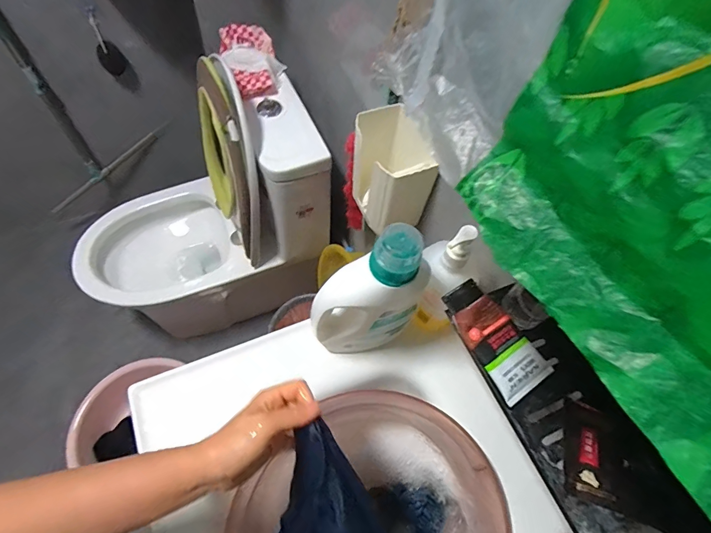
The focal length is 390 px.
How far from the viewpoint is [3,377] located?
1272 millimetres

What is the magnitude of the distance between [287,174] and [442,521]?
0.658 m

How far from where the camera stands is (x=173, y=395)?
0.529m

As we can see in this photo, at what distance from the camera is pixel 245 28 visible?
0.936 meters

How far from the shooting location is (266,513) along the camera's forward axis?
1.692 ft

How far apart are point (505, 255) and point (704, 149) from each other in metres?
0.089

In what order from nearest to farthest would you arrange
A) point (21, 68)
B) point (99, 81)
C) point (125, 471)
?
point (125, 471) → point (21, 68) → point (99, 81)

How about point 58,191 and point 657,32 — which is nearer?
point 657,32

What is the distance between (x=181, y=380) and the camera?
21.09 inches

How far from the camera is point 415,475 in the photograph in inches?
21.93

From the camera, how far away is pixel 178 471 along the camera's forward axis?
32.7 cm

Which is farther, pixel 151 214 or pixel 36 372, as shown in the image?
pixel 36 372

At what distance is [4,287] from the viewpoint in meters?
1.375

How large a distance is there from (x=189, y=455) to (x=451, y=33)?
368 mm

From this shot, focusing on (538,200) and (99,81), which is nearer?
(538,200)

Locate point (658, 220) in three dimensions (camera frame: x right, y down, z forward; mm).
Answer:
(115, -17, 149)

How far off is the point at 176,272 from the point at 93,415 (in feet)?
1.513

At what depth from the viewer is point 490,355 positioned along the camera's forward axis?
0.419 meters

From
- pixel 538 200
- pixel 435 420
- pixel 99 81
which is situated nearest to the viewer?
pixel 538 200

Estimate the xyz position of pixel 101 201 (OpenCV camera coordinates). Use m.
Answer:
(-0.946, -0.244, 1.457)

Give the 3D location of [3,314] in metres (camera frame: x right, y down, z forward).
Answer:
(-1.199, 0.165, 1.334)

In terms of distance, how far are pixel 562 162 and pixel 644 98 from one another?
3.9 cm

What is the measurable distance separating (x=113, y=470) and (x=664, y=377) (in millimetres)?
383
